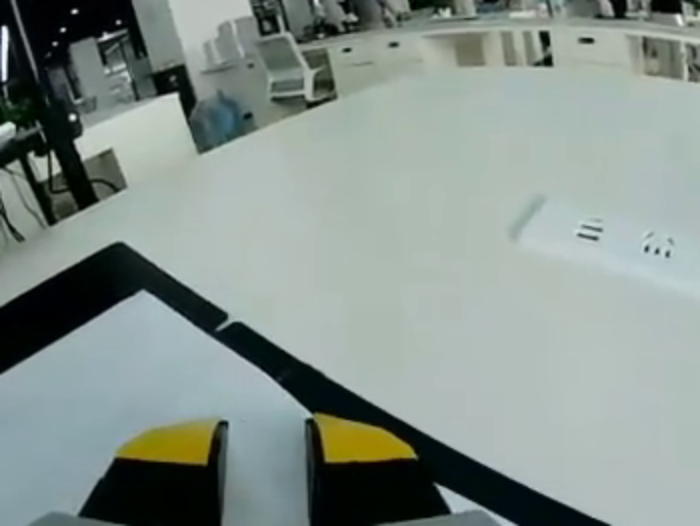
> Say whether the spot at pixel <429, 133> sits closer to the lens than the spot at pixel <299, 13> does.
Yes
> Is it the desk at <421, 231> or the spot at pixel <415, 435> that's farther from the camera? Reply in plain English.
Probably the desk at <421, 231>.
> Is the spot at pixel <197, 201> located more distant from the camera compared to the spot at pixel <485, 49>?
No
